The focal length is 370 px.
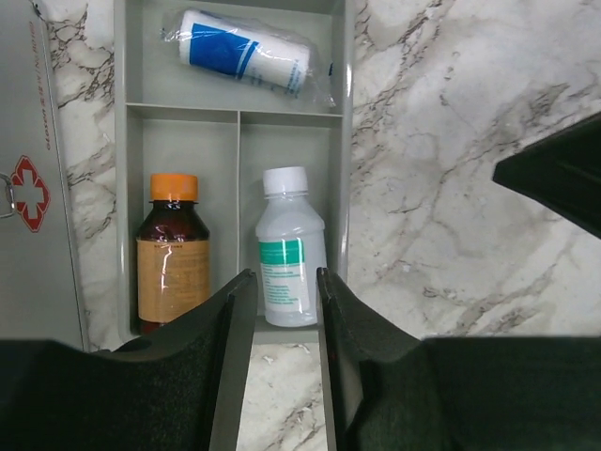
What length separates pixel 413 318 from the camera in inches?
11.44

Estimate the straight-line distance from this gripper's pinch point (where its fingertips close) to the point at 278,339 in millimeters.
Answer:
107

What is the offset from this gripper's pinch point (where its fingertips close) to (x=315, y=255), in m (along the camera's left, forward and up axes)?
(-0.014, 0.081, 0.003)

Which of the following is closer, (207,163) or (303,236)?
(303,236)

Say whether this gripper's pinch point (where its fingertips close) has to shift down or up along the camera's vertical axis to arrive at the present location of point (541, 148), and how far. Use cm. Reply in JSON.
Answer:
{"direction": "up", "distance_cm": 5.9}

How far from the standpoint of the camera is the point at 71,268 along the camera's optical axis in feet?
0.783

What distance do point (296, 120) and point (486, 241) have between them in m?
0.180

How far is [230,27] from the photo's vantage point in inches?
8.71

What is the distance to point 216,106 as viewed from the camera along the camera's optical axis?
255 mm

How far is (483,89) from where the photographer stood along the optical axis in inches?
11.20

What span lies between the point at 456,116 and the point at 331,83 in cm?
10.3

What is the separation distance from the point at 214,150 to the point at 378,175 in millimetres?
121

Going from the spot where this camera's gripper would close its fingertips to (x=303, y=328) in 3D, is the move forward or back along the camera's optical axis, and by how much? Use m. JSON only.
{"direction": "forward", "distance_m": 0.098}

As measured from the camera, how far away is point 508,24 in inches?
11.17

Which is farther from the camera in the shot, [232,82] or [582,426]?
[232,82]

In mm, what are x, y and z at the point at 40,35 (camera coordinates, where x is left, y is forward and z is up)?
(160, 221, 118)

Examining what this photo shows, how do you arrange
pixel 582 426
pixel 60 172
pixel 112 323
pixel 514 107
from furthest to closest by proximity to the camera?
pixel 514 107, pixel 112 323, pixel 60 172, pixel 582 426

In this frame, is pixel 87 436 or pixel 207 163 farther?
pixel 207 163

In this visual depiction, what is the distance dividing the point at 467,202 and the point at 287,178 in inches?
5.99

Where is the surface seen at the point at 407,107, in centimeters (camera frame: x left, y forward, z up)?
(-7.8, 27.6, 9.2)

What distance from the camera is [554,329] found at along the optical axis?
12.28 inches

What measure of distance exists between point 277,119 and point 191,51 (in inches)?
2.65

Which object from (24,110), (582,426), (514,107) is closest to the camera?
(582,426)

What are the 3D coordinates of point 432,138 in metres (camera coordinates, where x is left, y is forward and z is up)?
(-0.098, 0.281, 0.070)

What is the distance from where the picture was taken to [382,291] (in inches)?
11.20

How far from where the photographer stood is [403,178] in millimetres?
280

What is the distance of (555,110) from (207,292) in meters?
0.305
